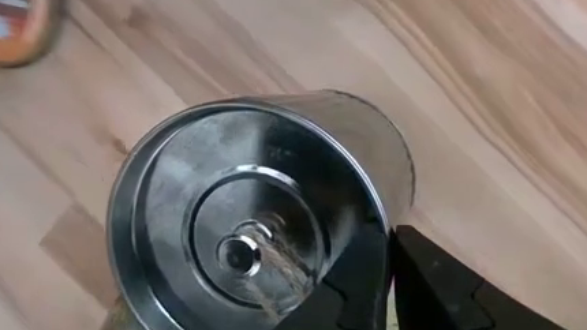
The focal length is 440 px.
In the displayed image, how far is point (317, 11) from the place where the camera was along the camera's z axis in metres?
0.233

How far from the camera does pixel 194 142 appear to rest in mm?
127

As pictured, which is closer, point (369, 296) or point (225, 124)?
point (369, 296)

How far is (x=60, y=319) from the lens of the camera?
30.0 cm

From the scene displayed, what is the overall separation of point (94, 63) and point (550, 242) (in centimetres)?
27.2

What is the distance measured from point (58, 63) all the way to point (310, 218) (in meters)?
0.222

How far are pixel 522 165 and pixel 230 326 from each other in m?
0.165

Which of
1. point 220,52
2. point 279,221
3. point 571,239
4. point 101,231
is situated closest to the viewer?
point 279,221

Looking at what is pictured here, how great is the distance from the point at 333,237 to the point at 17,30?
0.216 m

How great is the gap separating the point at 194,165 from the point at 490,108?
0.157m

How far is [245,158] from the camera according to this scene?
0.125m

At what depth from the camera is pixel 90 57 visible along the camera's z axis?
10.67 inches

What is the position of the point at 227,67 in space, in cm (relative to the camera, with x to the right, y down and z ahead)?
(-3.5, -5.4, 25.0)

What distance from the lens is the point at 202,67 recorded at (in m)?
0.253

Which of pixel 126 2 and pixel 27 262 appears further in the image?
pixel 27 262

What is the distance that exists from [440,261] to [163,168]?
3.27 inches

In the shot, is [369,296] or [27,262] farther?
[27,262]

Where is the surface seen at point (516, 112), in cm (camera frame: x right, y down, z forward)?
(11.3, -2.7, 21.1)

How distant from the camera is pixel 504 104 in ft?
0.697

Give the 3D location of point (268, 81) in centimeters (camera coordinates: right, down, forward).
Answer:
(-1.3, -4.6, 24.4)

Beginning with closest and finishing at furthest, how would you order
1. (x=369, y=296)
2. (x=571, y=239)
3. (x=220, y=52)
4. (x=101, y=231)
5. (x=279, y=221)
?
(x=369, y=296) → (x=279, y=221) → (x=571, y=239) → (x=220, y=52) → (x=101, y=231)

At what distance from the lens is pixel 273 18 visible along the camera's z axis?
239mm

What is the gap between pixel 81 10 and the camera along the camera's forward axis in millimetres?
269
